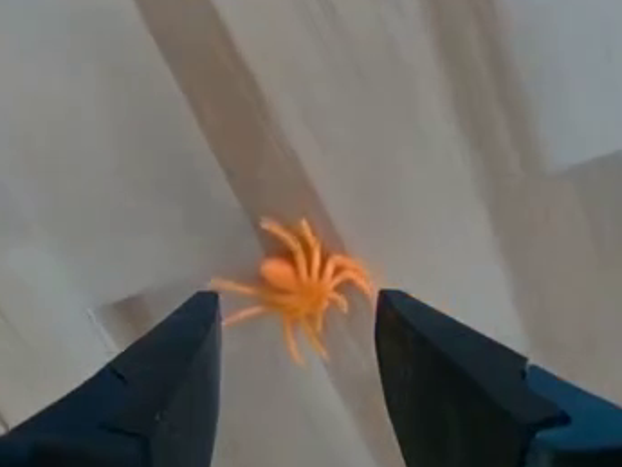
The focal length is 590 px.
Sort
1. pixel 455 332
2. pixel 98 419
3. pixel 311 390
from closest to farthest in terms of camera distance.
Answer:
pixel 98 419
pixel 455 332
pixel 311 390

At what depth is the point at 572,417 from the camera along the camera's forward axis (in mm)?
66

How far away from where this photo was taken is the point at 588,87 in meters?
0.105

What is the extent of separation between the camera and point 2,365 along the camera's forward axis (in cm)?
14.1

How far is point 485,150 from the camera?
4.37 inches

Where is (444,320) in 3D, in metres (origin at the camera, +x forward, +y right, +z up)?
(0.095, 0.020, -0.013)

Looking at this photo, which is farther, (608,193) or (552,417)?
(608,193)

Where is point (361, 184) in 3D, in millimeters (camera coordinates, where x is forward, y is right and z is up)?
(115, 9, 9)

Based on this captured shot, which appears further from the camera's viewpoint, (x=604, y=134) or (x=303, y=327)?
(x=303, y=327)

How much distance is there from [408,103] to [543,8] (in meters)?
0.026

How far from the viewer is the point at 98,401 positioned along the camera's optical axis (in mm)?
63

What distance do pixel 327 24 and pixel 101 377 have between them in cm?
6.7

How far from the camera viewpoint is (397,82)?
10.4 centimetres

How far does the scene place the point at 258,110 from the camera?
10.7 centimetres

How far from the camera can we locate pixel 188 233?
0.120 metres

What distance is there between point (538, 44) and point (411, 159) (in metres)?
0.028

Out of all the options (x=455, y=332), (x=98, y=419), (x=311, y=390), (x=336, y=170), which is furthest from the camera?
(x=311, y=390)

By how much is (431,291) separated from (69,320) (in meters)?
0.082

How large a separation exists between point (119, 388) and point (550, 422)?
0.154 ft

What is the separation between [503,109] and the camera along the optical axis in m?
0.107

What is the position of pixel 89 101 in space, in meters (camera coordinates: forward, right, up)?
(0.105, -0.042, 0.025)

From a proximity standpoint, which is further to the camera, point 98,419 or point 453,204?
point 453,204

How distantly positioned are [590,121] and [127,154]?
85 millimetres
